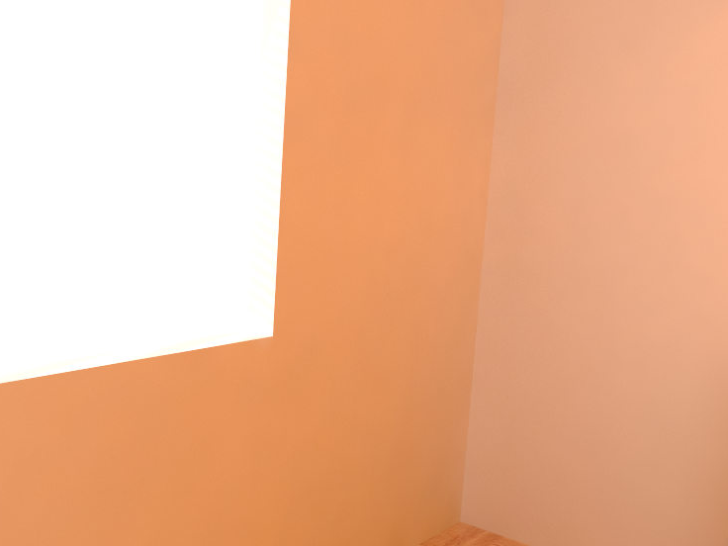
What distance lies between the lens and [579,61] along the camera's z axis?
306 centimetres

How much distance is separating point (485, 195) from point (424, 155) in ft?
1.47

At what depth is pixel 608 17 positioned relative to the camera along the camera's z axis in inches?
118

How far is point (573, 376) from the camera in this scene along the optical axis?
3148 millimetres

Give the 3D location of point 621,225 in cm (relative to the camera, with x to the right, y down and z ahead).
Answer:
(89, -17, 300)

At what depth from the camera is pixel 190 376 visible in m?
2.25

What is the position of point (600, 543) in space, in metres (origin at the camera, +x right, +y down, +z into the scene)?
(0.86, 0.98, 3.12)

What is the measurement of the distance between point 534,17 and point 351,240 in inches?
45.3

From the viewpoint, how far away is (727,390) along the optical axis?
281 centimetres

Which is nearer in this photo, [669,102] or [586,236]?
[669,102]

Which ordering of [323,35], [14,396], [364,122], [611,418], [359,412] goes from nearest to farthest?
1. [14,396]
2. [323,35]
3. [364,122]
4. [359,412]
5. [611,418]

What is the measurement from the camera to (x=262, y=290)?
2.49m

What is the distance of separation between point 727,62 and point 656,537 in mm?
1614

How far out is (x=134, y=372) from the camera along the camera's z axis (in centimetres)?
211

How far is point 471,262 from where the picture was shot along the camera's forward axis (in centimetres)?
329

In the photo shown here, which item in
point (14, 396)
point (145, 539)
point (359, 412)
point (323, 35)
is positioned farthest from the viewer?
point (359, 412)

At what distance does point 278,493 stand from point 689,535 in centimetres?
142

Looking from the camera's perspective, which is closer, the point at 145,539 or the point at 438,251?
the point at 145,539

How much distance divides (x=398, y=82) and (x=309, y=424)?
1.10m

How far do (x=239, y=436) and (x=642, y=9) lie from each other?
1910mm

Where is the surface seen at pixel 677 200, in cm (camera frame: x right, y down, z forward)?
(104, -24, 288)

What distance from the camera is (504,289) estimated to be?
3298 millimetres
